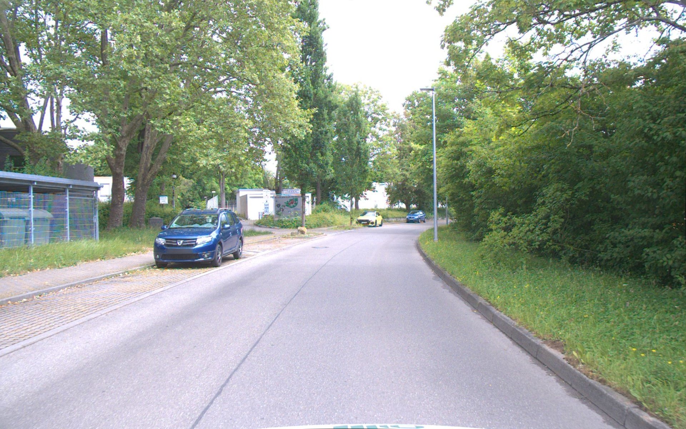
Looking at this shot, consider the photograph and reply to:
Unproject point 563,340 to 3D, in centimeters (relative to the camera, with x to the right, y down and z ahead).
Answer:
(233, 133, 623)

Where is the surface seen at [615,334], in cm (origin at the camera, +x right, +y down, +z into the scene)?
(273, 120, 590)

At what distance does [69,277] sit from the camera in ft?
43.0

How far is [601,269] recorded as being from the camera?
1240 cm

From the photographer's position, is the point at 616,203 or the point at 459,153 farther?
the point at 459,153

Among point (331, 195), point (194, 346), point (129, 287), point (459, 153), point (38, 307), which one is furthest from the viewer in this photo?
point (331, 195)

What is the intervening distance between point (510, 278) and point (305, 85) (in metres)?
24.8

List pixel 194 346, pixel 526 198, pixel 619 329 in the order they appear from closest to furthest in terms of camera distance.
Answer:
pixel 619 329 < pixel 194 346 < pixel 526 198

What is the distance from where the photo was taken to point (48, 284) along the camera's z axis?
38.8 feet

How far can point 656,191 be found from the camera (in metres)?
9.08

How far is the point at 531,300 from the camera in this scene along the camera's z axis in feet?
26.5

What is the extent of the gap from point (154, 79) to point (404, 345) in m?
21.7

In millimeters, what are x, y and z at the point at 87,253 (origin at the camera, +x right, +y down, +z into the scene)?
(-7573, 1168, 16740)

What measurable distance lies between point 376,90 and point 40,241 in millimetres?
56053

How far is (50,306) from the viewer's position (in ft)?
30.8

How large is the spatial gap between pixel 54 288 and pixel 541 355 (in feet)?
30.2

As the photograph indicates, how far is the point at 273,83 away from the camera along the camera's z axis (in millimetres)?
25941

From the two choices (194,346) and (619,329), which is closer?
(619,329)

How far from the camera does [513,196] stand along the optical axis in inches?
709

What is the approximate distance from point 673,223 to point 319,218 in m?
42.3

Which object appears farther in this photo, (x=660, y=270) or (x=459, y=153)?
(x=459, y=153)

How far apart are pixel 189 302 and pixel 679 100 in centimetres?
820

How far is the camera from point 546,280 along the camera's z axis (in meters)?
10.2
